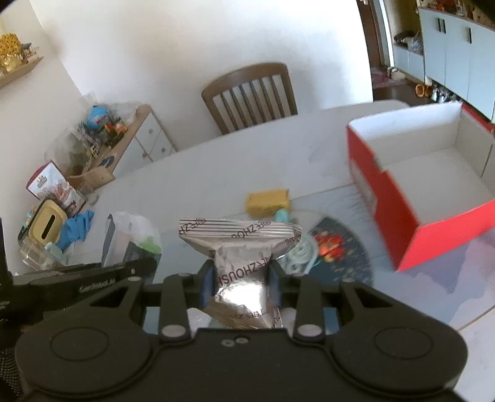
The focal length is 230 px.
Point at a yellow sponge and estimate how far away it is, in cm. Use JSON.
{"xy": [268, 202], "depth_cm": 37.6}
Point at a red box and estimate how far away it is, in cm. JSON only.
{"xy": [390, 197], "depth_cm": 23.5}
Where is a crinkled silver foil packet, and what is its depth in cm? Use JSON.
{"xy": [238, 244], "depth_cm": 14.1}
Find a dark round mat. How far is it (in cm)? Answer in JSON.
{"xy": [343, 257], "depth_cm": 30.1}
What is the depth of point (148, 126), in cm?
110.6
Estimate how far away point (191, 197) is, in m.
0.510
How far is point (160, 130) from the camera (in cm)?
123.7
